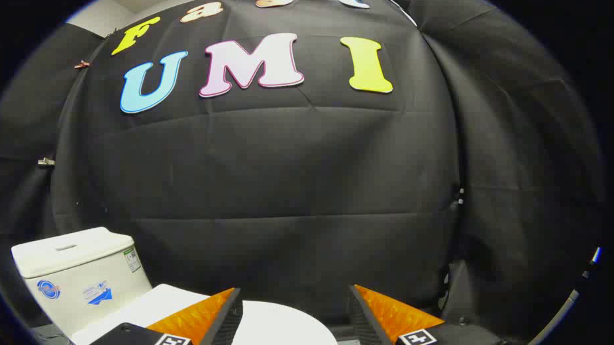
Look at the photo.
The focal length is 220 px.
I'd like the distance from the camera to the spot at pixel (346, 210). No need to be exact. 66 cm
Has the spot at pixel (418, 110) got more than 100 cm of space between it and the camera? Yes or no? no
Please report the distance between the lens and the spot at pixel (252, 270). No need to be exact. 62 cm
